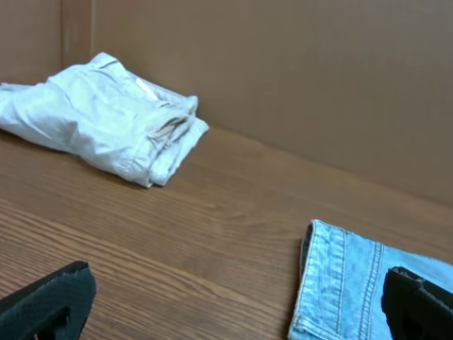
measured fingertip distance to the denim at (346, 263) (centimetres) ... 26.6
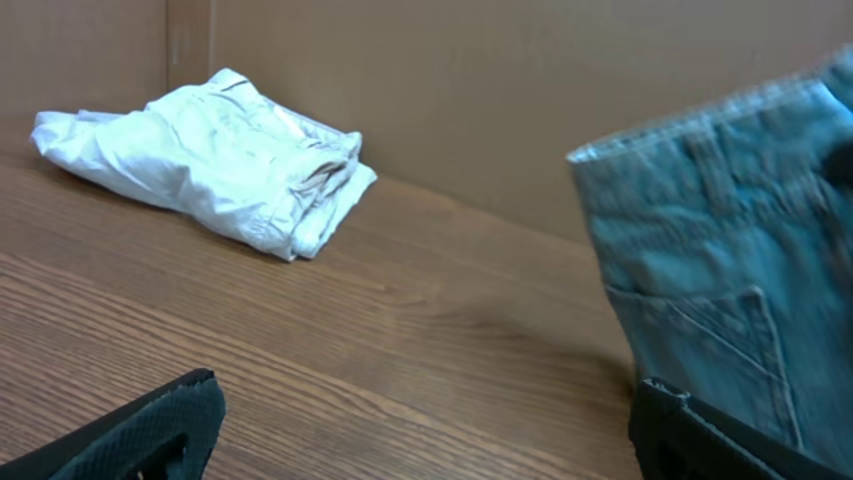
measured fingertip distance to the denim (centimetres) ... 22.1
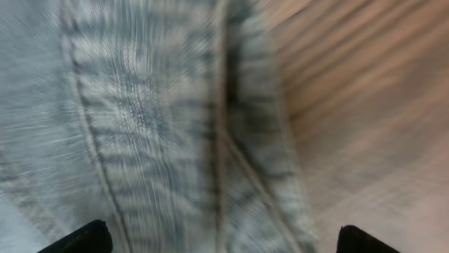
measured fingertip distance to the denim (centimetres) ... 8.3
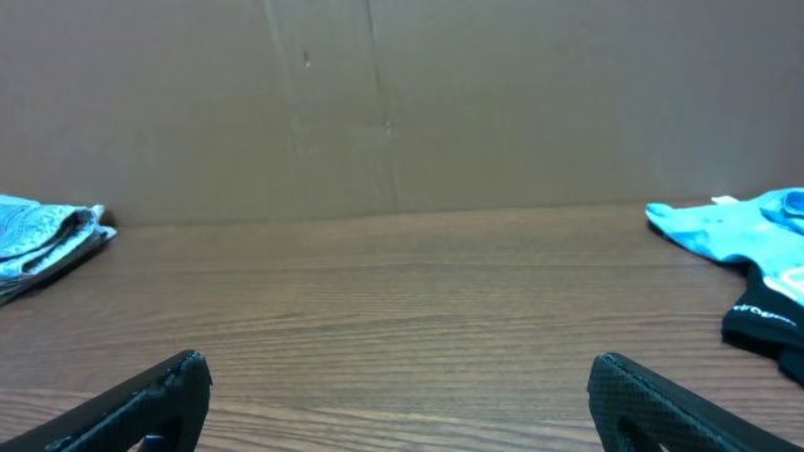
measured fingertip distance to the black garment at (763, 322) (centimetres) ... 36.8
